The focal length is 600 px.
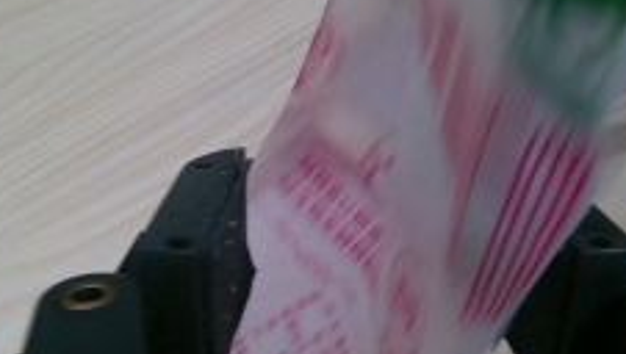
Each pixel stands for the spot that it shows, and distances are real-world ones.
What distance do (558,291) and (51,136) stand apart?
258 mm

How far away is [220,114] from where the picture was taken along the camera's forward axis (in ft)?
0.975

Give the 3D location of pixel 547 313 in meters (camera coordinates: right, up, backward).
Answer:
(0.033, -0.020, -0.084)

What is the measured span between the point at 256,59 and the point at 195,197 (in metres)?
0.243

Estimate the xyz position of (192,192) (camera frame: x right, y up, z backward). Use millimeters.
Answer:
(-19, -2, -93)

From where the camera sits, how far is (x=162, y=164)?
27.5cm

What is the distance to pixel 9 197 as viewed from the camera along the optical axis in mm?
260

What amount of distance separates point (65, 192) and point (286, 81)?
12.1 centimetres

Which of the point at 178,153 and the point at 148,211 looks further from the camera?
the point at 178,153

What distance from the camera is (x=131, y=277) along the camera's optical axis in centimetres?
7.7

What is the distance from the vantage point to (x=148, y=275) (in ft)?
0.255

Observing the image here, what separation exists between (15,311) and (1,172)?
0.073 metres

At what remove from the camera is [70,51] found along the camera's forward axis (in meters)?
0.325

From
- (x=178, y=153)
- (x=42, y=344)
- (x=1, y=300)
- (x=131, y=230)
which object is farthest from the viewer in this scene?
(x=178, y=153)

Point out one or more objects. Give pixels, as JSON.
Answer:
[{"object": "bag", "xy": [389, 211]}]

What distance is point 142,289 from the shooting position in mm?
77

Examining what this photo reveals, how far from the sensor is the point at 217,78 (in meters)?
0.314
